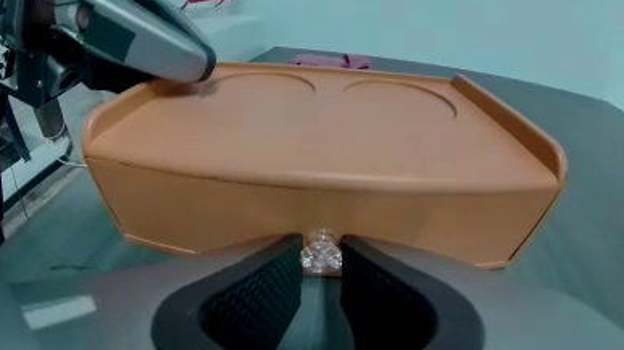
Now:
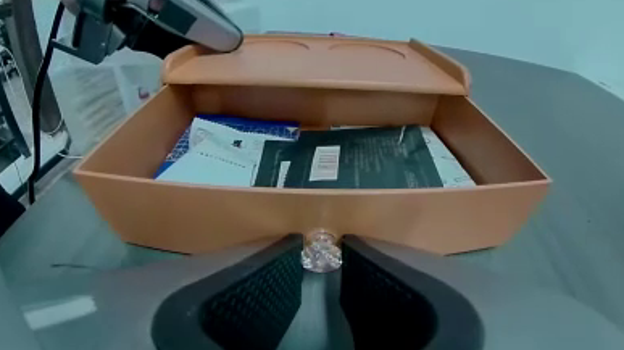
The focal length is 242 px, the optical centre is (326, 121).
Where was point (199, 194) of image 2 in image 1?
moved
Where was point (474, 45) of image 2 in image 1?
[502, 70]
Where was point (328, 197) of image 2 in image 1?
moved
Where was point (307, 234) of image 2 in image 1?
moved
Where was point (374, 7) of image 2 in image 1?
[394, 24]
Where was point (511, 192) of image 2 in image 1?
moved
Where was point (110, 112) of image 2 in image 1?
hidden
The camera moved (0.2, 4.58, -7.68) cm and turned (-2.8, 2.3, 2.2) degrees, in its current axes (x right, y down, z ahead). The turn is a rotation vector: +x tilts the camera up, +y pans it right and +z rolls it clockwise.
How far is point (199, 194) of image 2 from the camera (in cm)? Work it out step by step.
Match in image 1: it moved, so can't triangulate
Estimated depth ≈ 10.0 cm
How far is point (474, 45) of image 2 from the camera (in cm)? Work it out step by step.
Match in image 1: (502, 70)
Lens distortion: too large to triangulate
Estimated depth ≈ 71.0 cm
